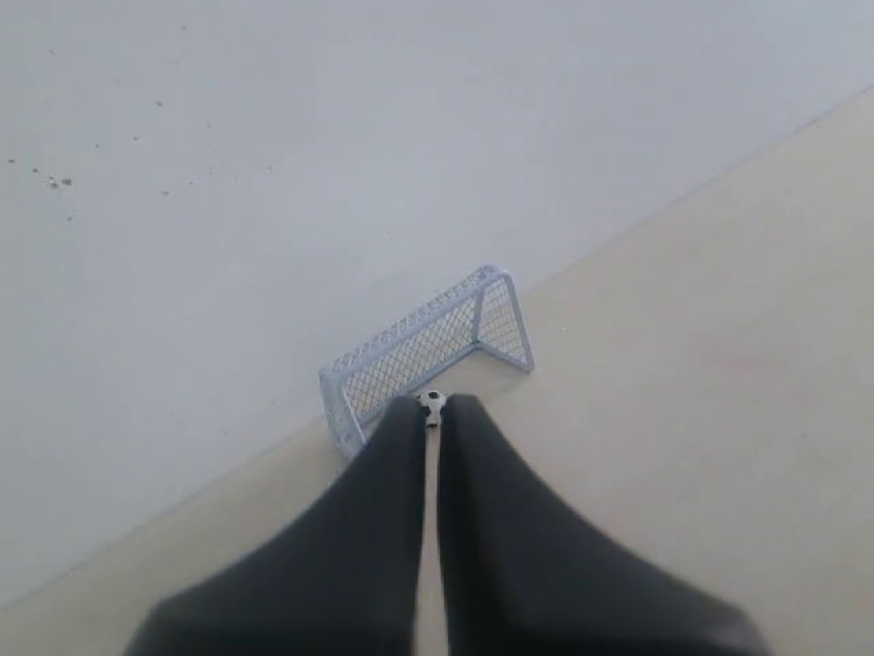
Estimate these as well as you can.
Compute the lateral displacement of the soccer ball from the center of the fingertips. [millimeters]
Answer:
2 mm left
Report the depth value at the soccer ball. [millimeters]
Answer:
around 116 mm
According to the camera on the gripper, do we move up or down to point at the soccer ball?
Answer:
up
